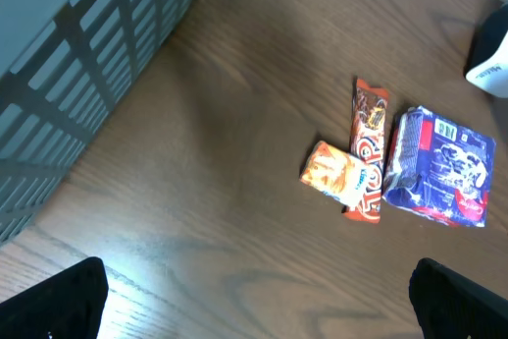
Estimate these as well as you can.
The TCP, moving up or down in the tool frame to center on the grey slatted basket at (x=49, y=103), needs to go 2.3 centimeters up.
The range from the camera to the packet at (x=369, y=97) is 40.8 centimeters.
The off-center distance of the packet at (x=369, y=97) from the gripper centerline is 14.3 centimeters to the right.
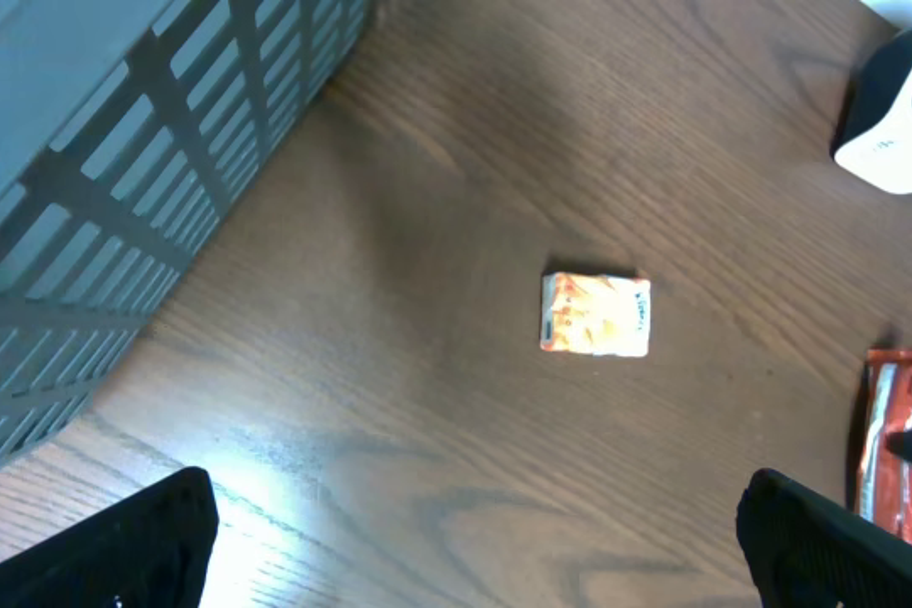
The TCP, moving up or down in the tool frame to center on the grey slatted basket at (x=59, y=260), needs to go 1.0 centimeters up.
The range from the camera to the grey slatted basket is 17.0 centimeters.
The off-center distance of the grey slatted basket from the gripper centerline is 12.9 centimeters to the left.
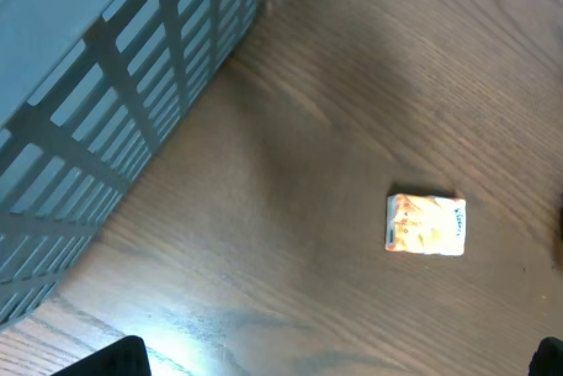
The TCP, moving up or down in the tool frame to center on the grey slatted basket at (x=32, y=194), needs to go 0.6 centimeters up.
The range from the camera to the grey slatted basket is 17.2 centimeters.
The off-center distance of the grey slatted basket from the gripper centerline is 13.2 centimeters to the left.
